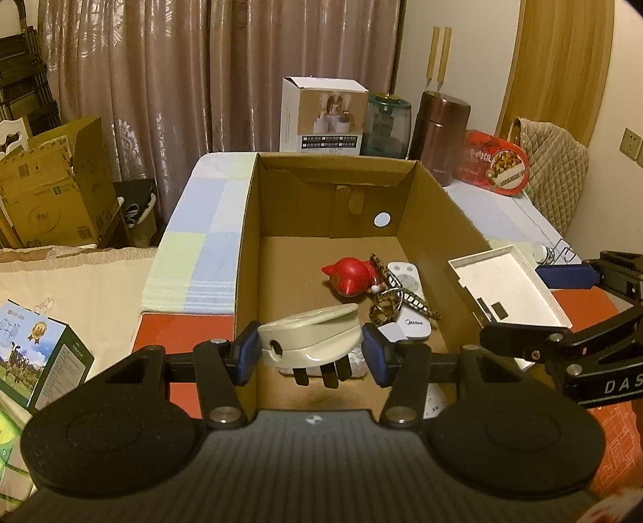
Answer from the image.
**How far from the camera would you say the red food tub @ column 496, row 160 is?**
Approx. 59.2 centimetres

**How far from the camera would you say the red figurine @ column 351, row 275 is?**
Approx. 32.9 centimetres

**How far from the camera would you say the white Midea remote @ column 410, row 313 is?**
Approx. 32.2 centimetres

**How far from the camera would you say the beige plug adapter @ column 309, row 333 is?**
Approx. 12.3 centimetres

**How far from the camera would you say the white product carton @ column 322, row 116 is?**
Approx. 49.0 centimetres

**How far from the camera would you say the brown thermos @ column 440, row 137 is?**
Approx. 54.5 centimetres

